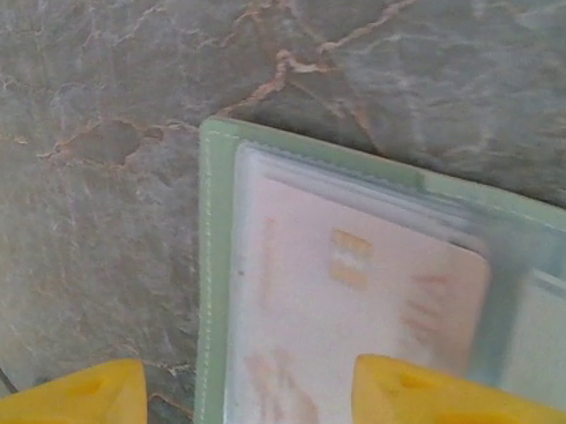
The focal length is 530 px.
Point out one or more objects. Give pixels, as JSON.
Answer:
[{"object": "clear sleeve", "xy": [563, 319]}]

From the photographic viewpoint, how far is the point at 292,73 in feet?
0.400

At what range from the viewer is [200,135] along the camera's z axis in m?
0.147

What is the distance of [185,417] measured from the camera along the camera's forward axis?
194mm

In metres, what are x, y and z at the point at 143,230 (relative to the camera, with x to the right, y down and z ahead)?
(-0.049, 0.006, 0.182)

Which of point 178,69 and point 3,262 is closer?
point 178,69

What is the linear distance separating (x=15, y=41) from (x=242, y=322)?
0.164 metres

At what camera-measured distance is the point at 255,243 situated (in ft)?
0.422

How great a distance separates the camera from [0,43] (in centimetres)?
22.5

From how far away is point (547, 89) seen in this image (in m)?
0.088

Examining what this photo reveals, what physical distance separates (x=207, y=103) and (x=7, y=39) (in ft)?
0.441

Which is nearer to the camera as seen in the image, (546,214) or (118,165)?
(546,214)

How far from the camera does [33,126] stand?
22.2 centimetres

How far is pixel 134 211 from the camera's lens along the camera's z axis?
0.599 ft

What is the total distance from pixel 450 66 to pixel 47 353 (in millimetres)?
259

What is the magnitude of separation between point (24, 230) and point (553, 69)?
245mm

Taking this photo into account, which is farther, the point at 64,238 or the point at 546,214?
the point at 64,238

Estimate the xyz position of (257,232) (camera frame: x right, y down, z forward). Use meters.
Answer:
(-0.006, 0.005, 0.127)
